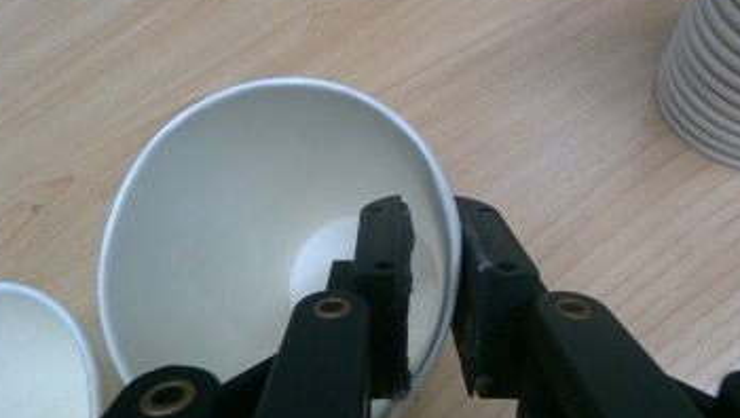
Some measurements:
If I'm looking through this camera, how far away is point x=170, y=408 (inches)? Answer: 2.3 inches, roughly.
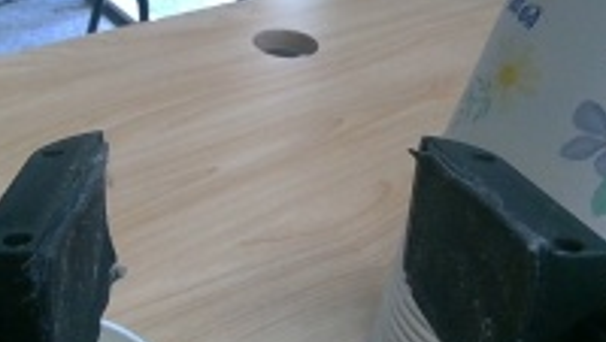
If I'm looking through this camera, how far away is point x=1, y=225 (inches)? Answer: 2.9 inches, roughly.
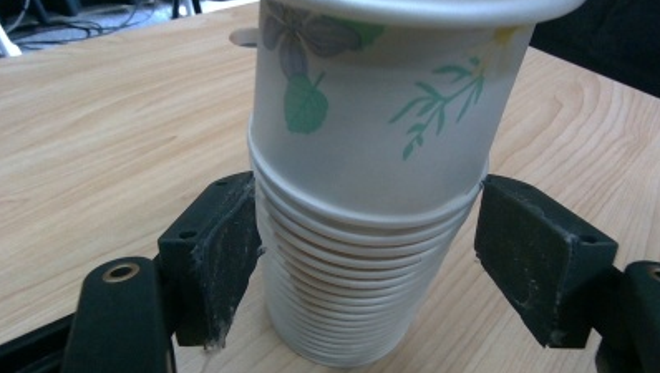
If I'm looking through this camera, how far away is point x=153, y=5 (inches)? Answer: 73.1 inches, roughly.
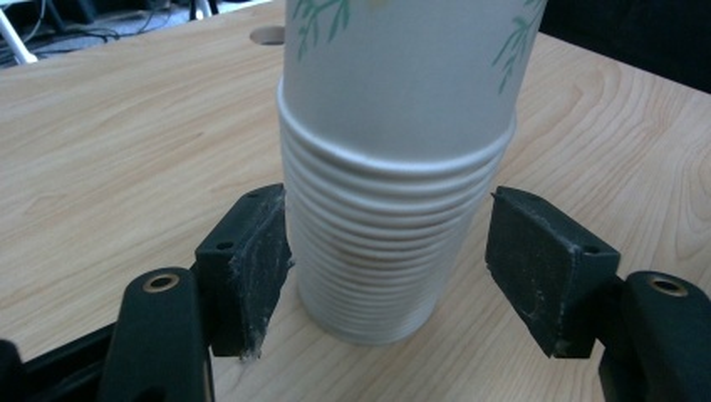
If I'm looking through this camera, how far away is point x=545, y=206 (inches)? Answer: 3.5 inches, roughly.
